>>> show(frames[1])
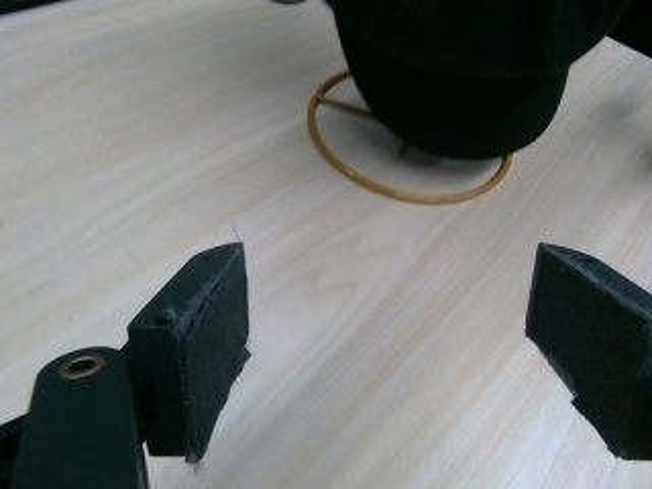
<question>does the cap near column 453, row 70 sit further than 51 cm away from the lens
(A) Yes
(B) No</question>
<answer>B</answer>
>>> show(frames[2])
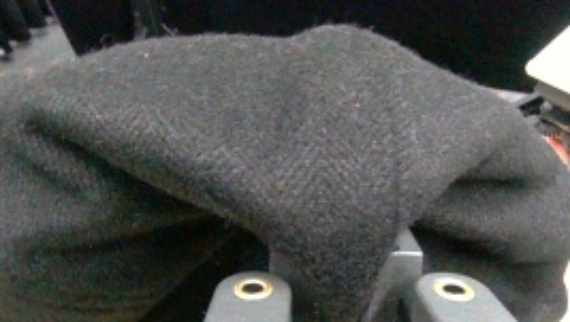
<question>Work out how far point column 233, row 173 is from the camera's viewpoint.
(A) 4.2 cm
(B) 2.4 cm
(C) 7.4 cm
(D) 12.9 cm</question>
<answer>C</answer>
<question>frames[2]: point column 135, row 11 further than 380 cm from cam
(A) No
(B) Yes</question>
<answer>A</answer>
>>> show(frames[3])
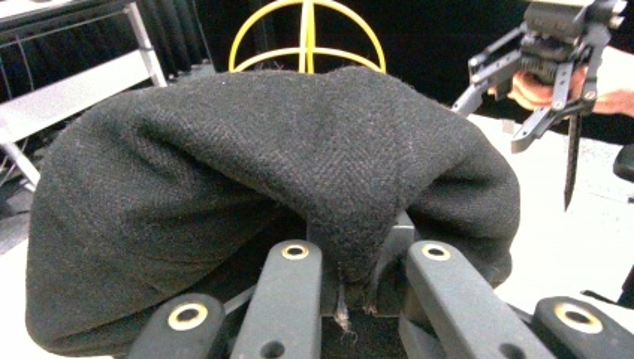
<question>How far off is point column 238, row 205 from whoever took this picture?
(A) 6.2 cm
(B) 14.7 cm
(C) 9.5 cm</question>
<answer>C</answer>
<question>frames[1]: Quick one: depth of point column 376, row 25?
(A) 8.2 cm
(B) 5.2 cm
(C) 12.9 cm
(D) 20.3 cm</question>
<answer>D</answer>
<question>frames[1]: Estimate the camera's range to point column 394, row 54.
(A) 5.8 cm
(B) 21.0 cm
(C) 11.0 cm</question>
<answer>B</answer>
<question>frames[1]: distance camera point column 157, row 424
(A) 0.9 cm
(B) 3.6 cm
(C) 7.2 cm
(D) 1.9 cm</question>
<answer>C</answer>
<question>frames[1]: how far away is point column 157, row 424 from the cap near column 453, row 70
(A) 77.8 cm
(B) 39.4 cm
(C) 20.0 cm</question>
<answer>C</answer>
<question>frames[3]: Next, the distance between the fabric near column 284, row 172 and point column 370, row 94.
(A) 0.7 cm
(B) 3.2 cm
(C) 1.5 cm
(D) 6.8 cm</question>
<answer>B</answer>
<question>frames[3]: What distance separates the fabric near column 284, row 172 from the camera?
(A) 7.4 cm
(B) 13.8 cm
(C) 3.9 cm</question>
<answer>A</answer>
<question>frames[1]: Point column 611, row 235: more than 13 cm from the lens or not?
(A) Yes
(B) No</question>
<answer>A</answer>
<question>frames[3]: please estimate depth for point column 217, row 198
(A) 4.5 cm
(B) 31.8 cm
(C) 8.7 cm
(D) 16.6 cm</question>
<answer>C</answer>
